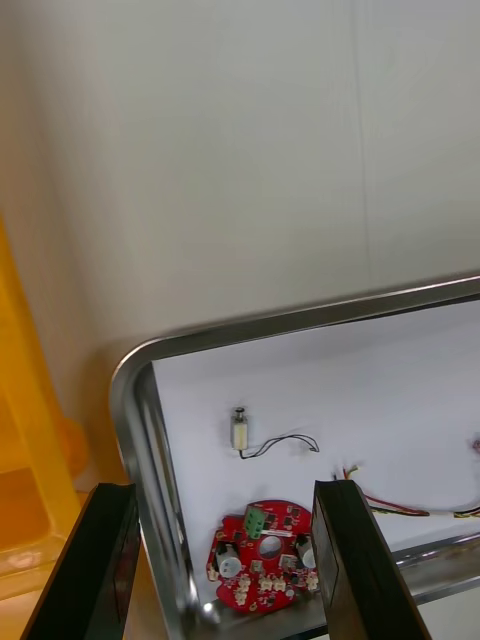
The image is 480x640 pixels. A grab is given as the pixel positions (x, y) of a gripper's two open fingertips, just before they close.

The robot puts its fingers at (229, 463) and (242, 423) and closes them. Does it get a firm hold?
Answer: No

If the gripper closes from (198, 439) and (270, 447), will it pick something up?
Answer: Yes

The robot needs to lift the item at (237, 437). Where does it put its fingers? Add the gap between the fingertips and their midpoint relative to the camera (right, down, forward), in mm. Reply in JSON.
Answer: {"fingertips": [[211, 437], [263, 419]], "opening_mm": 39, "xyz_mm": [5, 83, 275]}

